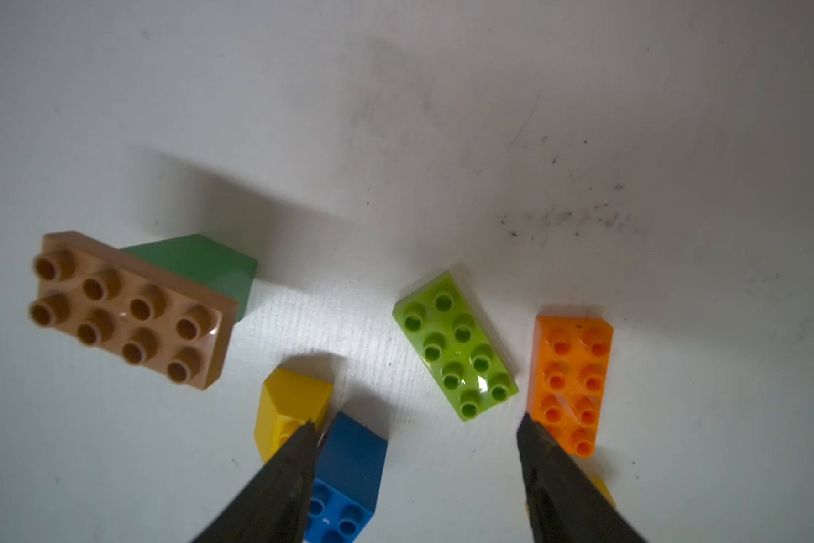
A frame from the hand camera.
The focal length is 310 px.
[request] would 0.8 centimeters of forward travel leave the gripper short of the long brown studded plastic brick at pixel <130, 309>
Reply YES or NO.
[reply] YES
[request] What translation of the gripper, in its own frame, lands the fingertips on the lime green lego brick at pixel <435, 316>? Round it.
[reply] 1 centimeter to the right, 1 centimeter up and 6 centimeters forward
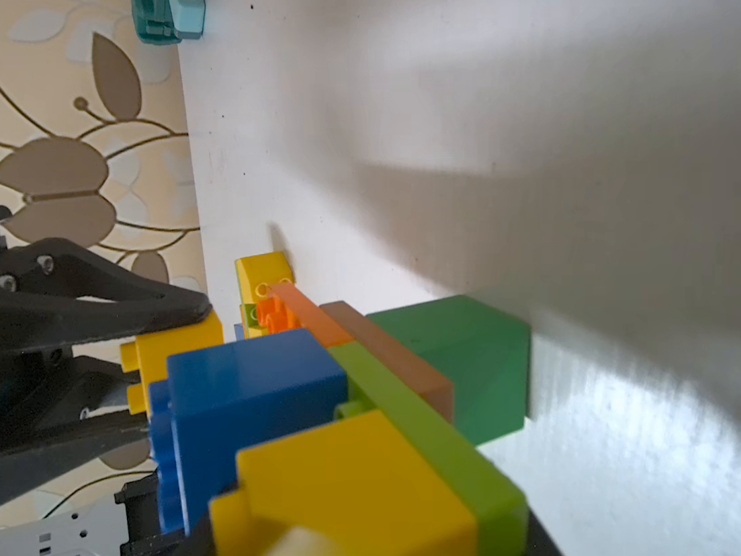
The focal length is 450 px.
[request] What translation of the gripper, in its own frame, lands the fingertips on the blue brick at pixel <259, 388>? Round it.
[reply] 2 centimeters to the left, 2 centimeters up and 1 centimeter forward
